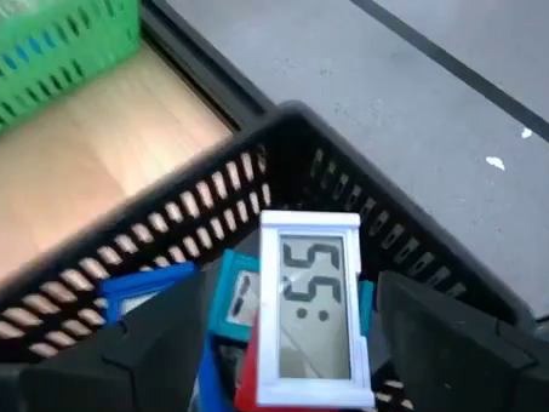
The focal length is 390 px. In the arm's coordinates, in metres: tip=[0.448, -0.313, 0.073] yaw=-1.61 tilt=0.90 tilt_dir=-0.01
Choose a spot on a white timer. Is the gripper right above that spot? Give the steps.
White timer: at (307, 302)
Going straight down, the gripper lands at: (288, 310)
Error right in the picture ~ 0.006 m
Error up in the picture ~ 0.002 m
Picture right, in the arm's axes = (cos(yaw), sin(yaw)) = (cos(-1.61), sin(-1.61)) = (-0.039, -0.999)
Picture up, in the arm's axes = (-sin(yaw), cos(yaw)) = (0.999, -0.039)
Move = error right * picture right + error up * picture up = 0.006 * (-0.039, -0.999) + 0.002 * (0.999, -0.039) = (0.002, -0.006) m
Target = tip + move = (0.448, -0.313) + (0.002, -0.006) = (0.450, -0.319) m
Length of the move = sqrt(0.002**2 + (-0.006)**2) = 0.006 m
Lined up (within 0.02 m)? 0.006 < 0.02, so yes
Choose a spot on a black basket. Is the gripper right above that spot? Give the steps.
Black basket: at (216, 193)
Going straight down, the gripper lands at: (288, 310)
Error right in the picture ~ -0.026 m
Error up in the picture ~ 0.047 m
Picture right, in the arm's axes = (cos(yaw), sin(yaw)) = (cos(-1.61), sin(-1.61)) = (-0.039, -0.999)
Picture up, in the arm's axes = (-sin(yaw), cos(yaw)) = (0.999, -0.039)
Move = error right * picture right + error up * picture up = -0.026 * (-0.039, -0.999) + 0.047 * (0.999, -0.039) = (0.048, 0.024) m
Target = tip + move = (0.448, -0.313) + (0.048, 0.024) = (0.496, -0.289) m
Length of the move = sqrt(0.048**2 + 0.024**2) = 0.054 m
Lined up (within 0.02 m)? 0.054 >= 0.02, so no
